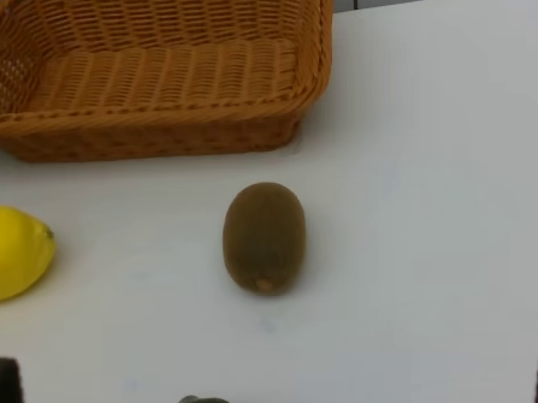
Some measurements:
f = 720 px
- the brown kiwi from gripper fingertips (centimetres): 32.4
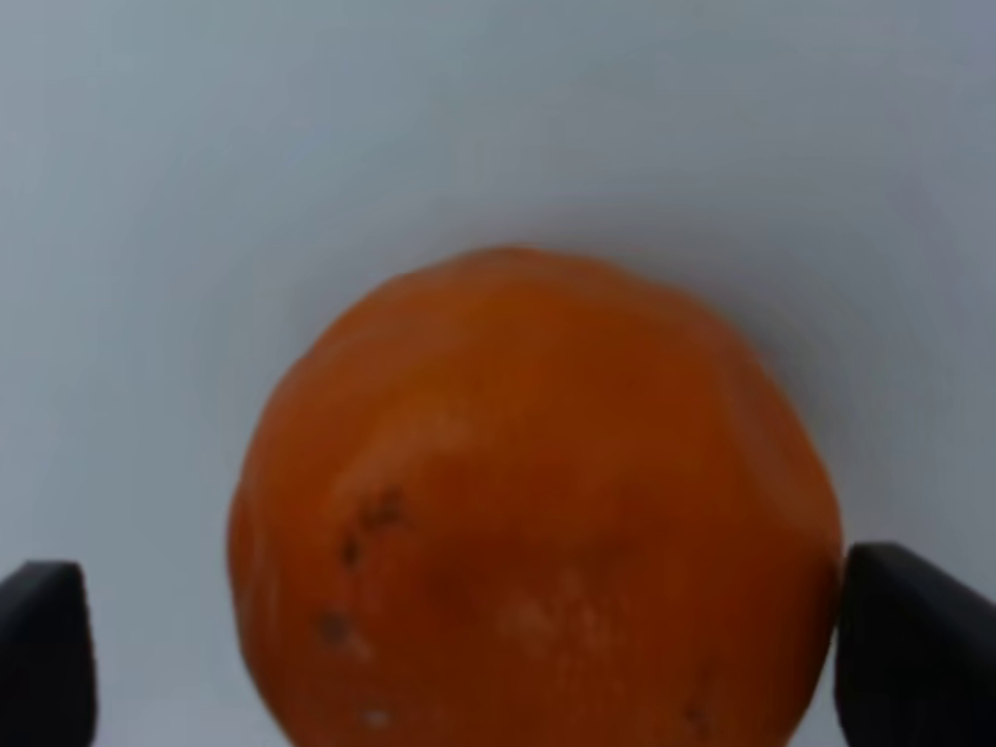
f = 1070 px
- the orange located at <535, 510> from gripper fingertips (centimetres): 2.5
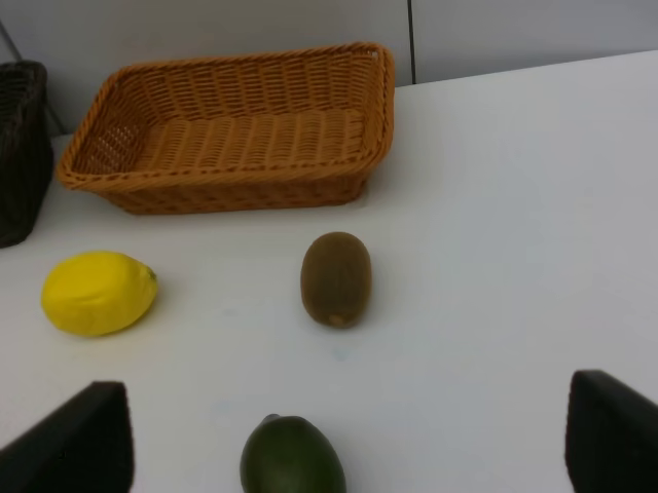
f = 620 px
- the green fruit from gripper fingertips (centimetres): 24.0
